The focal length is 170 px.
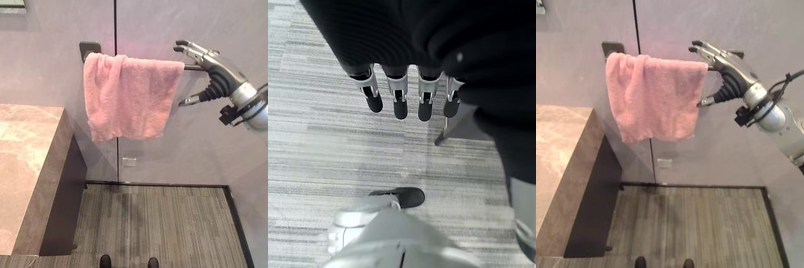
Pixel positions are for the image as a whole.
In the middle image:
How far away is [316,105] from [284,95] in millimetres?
113

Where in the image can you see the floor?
[302,140]

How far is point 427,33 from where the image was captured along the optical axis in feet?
0.214

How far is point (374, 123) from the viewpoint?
0.610 meters

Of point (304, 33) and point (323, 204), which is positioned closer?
point (323, 204)

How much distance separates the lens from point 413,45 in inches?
3.09

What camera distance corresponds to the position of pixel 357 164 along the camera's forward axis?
581 mm

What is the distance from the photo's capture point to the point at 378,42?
0.258ft

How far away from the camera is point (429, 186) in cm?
55.7

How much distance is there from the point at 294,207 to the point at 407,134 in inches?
16.45

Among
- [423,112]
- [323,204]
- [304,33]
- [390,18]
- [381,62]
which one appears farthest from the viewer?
[304,33]

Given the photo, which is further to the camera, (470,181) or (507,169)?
(470,181)

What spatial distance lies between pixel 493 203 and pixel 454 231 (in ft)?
0.525

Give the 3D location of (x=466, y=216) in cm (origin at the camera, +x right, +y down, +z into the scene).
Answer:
(20.9, 26.8, 53.5)

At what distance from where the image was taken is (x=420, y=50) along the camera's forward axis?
78mm

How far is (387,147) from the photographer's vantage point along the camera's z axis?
59.1cm

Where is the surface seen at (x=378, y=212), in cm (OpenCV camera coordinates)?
(-3.4, 11.4, 24.9)
